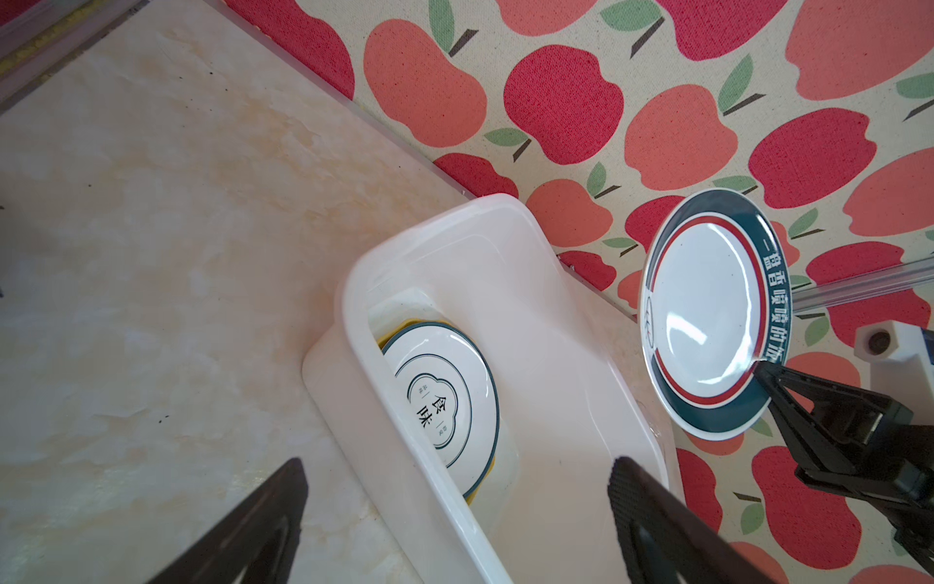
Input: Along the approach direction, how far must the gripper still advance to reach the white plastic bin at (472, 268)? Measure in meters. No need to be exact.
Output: 0.29 meters
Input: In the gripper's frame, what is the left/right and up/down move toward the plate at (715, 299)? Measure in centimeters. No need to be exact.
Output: right: 20 centimeters, down: 4 centimeters
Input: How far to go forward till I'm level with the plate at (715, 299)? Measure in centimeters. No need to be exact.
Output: 16 centimeters
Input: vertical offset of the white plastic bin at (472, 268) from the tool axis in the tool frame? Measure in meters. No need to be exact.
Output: down: 0.07 meters
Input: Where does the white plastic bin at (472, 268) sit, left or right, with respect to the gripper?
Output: right
